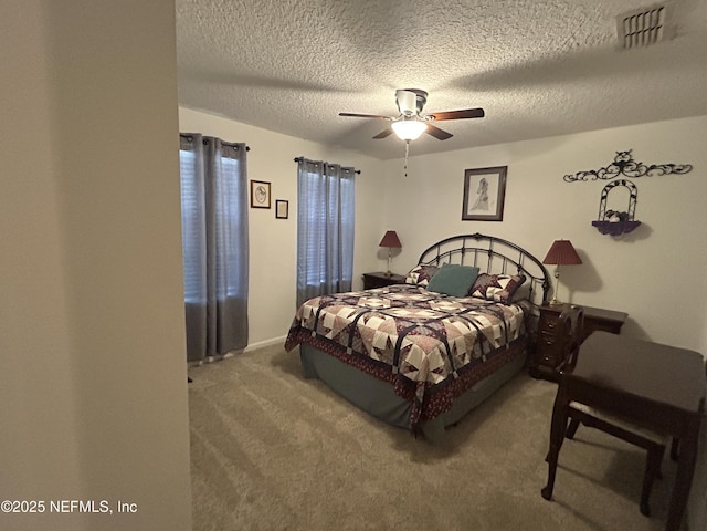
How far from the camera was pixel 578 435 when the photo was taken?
224 centimetres

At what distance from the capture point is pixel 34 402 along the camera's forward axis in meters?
0.57

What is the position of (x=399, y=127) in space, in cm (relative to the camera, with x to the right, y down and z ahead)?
(32, -97, 222)

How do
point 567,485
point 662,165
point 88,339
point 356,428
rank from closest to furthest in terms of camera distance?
point 88,339, point 567,485, point 356,428, point 662,165

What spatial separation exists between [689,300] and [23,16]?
162 inches

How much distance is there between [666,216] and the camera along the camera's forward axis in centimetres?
277

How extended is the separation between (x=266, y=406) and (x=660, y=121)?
4.14 meters

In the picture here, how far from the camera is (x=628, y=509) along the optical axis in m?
1.64

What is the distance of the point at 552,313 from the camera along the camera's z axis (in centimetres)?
298

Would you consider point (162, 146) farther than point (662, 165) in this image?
No

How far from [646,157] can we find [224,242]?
406 cm

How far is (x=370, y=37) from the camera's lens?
1671mm

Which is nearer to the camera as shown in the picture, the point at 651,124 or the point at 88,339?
the point at 88,339

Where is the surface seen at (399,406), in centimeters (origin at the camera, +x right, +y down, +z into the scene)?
(32, 99, 221)

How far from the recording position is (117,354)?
0.65 m

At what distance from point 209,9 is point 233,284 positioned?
8.06 ft

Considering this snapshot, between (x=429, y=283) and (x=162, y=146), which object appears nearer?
(x=162, y=146)

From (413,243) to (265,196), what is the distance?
2.21 meters

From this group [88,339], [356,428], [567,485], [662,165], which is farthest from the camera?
[662,165]

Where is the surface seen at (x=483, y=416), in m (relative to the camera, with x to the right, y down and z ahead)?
(1.01, 1.17, 2.44)

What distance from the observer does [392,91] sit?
2336mm

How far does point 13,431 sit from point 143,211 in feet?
1.46

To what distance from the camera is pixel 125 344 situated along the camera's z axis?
25.6 inches
